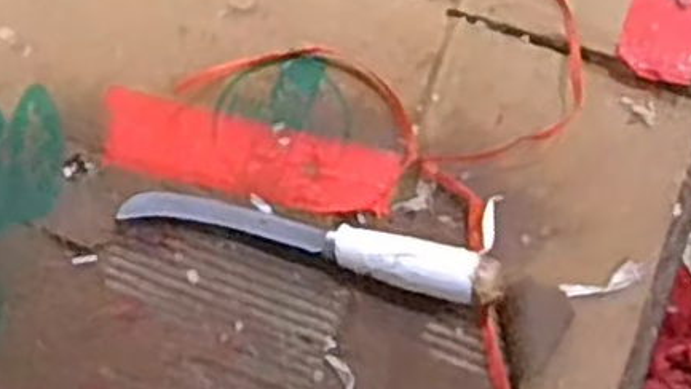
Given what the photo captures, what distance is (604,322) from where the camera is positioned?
562 mm

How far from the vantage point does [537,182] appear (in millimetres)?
584

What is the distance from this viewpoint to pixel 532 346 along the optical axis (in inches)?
21.94

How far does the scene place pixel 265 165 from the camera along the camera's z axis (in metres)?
0.585

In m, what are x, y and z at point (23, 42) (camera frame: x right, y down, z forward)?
(-0.184, -0.087, 0.601)

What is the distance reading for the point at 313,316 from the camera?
56.7cm

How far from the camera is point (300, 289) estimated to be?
1.872 feet

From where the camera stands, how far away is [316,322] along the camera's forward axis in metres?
0.566

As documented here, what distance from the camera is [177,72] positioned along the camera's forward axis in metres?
0.599

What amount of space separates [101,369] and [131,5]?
208mm

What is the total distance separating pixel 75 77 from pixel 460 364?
26.7 cm

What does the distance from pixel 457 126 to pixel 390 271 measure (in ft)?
0.317

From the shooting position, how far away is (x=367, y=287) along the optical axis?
570mm

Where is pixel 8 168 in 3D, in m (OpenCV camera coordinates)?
(-0.186, -0.015, 0.581)

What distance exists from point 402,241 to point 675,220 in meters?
0.155

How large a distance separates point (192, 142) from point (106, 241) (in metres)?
0.072

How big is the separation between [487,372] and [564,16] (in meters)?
0.205

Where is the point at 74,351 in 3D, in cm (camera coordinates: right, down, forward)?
(-14.5, 8.4, 55.8)
